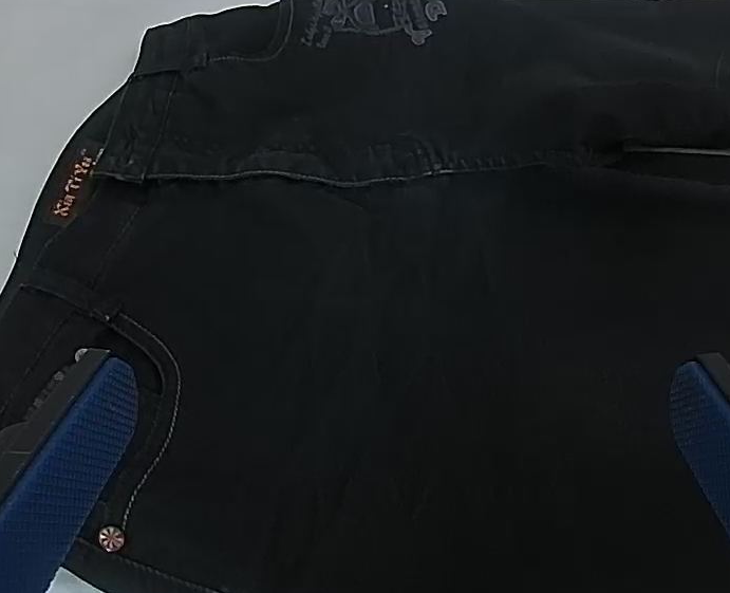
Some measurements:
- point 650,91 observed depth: 38.9 centimeters
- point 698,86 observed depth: 39.0 centimeters
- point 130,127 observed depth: 44.8 centimeters
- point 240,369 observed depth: 32.3 centimeters
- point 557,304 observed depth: 32.2 centimeters
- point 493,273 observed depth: 34.0 centimeters
